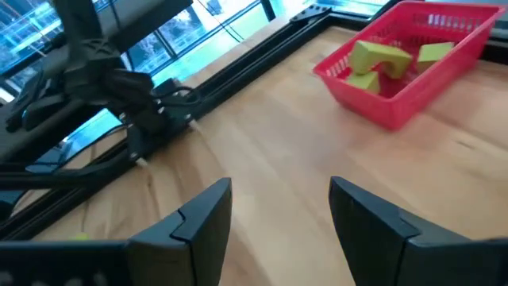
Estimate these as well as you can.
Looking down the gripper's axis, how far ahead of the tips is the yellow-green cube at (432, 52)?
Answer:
19.5 cm
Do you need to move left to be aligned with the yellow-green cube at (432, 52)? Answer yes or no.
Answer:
no
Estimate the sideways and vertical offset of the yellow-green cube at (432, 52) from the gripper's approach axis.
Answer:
17.5 cm right; 5.2 cm up
